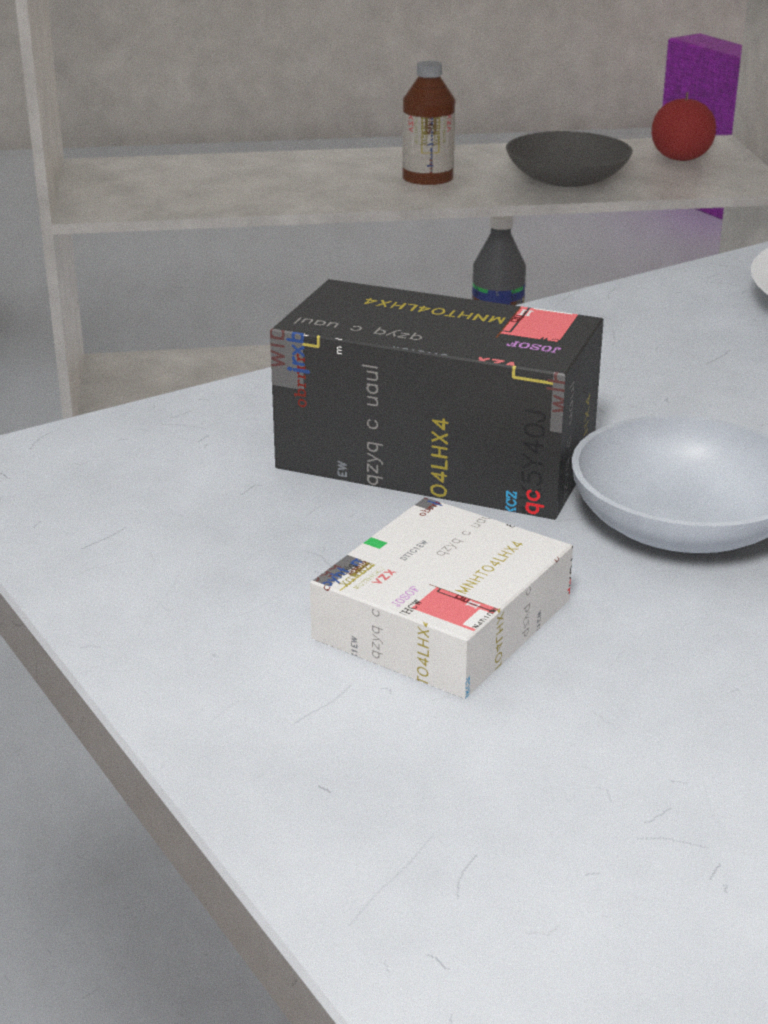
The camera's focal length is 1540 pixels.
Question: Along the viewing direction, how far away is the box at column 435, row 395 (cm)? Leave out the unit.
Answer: 69

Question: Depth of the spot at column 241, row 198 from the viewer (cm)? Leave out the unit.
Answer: 184

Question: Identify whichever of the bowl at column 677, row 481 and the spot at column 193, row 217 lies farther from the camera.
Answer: spot at column 193, row 217

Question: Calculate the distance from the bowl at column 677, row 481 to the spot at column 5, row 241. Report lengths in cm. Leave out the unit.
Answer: 285

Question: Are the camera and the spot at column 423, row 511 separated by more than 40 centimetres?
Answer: yes

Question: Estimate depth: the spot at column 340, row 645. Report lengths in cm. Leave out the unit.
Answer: 60

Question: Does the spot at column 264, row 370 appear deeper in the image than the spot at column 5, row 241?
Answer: no

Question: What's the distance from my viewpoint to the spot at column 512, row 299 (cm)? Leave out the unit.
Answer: 198

